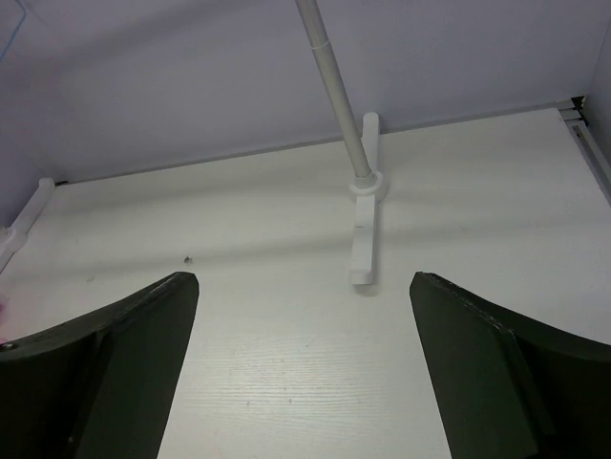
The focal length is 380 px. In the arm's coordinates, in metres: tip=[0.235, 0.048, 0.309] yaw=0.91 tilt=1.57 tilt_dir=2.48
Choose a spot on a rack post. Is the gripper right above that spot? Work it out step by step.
Rack post: at (336, 105)
Where the gripper would land: (392, 445)
Error right in the picture ≈ 0.001 m
Error up in the picture ≈ 0.359 m
Picture right, in the arm's axes = (cos(yaw), sin(yaw)) = (cos(0.91), sin(0.91)) = (0.614, 0.790)
Picture up, in the arm's axes = (-sin(yaw), cos(yaw)) = (-0.790, 0.614)
Move = error right × picture right + error up × picture up = 0.001 × (0.614, 0.790) + 0.359 × (-0.790, 0.614) = (-0.283, 0.221) m
Target = tip + move = (0.235, 0.048) + (-0.283, 0.221) = (-0.048, 0.269) m
Length of the move = √((-0.283)² + 0.221²) = 0.359 m
Lined up (within 0.02 m)? 0.359 ≥ 0.02, so no
